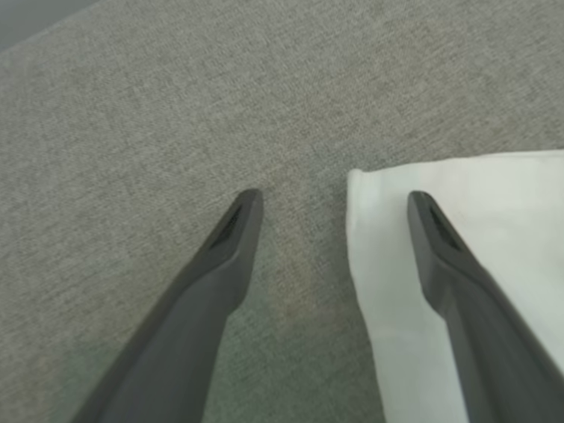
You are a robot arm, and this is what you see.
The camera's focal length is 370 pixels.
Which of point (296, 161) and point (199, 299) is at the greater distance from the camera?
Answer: point (296, 161)
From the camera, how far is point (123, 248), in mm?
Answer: about 120 millimetres
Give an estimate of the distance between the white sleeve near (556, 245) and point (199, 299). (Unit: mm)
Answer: about 106 millimetres
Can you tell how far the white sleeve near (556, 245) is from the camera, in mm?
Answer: about 105 millimetres
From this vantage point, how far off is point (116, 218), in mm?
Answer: about 122 millimetres
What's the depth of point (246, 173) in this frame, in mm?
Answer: about 120 millimetres
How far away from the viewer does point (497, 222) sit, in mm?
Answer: about 109 millimetres
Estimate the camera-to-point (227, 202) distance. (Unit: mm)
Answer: about 119 millimetres
